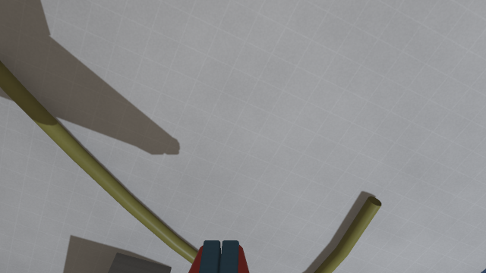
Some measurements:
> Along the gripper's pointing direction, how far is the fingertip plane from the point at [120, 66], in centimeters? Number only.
3.8
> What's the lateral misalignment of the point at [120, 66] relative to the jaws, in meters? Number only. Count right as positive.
-0.039
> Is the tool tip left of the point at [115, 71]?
Nope
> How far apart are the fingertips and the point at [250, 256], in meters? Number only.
0.061
